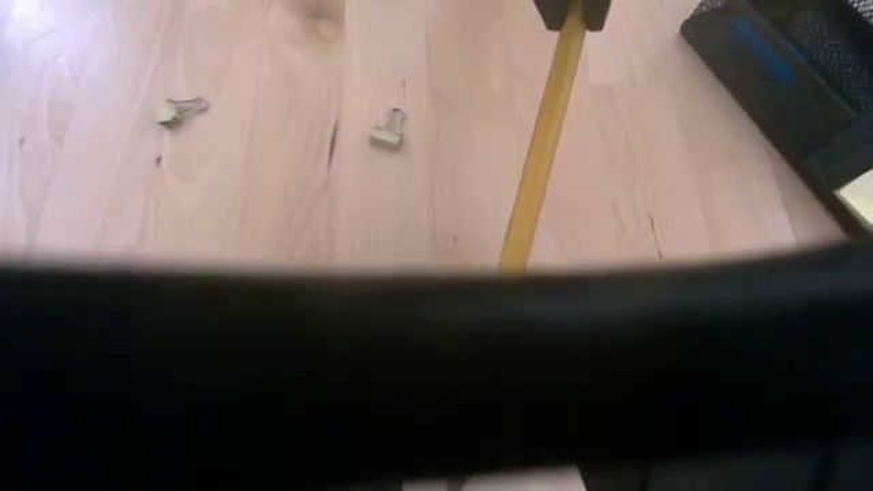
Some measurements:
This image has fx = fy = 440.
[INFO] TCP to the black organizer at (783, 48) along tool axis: 16 cm.
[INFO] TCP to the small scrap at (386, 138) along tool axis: 14 cm.
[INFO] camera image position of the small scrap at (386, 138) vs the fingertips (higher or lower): Higher.
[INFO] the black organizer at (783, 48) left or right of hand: Right.
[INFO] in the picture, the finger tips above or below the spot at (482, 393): Above.
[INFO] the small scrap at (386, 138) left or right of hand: Left.
